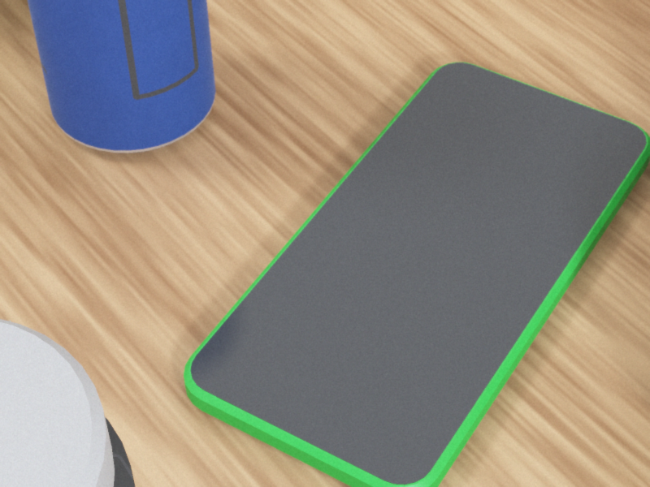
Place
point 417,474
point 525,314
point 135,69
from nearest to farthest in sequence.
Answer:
1. point 417,474
2. point 525,314
3. point 135,69

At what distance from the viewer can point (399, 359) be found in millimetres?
379

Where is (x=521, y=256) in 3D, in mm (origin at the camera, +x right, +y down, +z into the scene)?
(56, 4, 403)

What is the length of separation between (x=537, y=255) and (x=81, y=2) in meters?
0.147

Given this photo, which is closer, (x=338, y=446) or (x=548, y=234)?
(x=338, y=446)

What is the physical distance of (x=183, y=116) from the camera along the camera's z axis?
440mm

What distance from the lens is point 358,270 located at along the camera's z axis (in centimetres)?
40.1

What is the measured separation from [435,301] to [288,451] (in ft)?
0.200

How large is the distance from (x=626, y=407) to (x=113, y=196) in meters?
0.166

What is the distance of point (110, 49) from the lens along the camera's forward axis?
1.348ft

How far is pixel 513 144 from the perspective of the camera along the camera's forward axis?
1.426 ft

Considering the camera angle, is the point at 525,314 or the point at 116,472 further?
the point at 525,314

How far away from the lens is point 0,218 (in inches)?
16.87

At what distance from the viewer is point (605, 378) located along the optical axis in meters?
0.384

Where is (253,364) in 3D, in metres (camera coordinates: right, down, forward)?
(-0.019, 0.032, 0.379)

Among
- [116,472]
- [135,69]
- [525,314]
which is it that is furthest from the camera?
[135,69]

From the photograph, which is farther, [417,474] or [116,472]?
[417,474]

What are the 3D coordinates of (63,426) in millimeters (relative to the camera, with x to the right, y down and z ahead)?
(-42, 30, 231)

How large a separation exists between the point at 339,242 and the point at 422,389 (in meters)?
0.057

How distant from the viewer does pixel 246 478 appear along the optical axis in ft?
1.195

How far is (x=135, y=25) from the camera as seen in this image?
0.406m

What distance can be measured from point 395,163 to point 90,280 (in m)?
0.097

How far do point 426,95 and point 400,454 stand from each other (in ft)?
0.447
